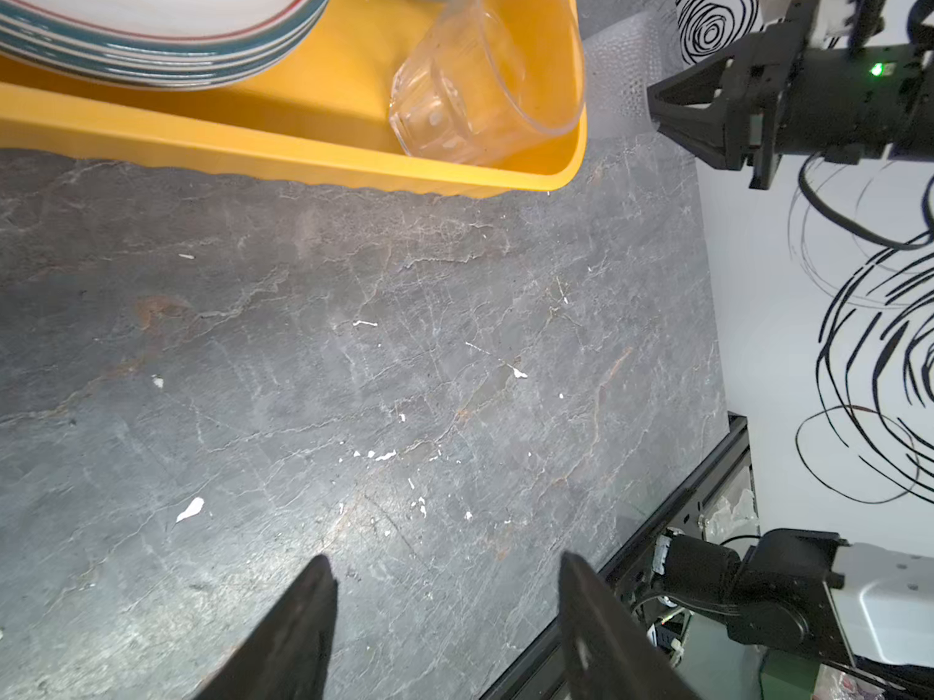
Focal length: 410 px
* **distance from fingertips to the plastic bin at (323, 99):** 22.6 centimeters
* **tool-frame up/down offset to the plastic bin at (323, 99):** up by 9.5 centimeters
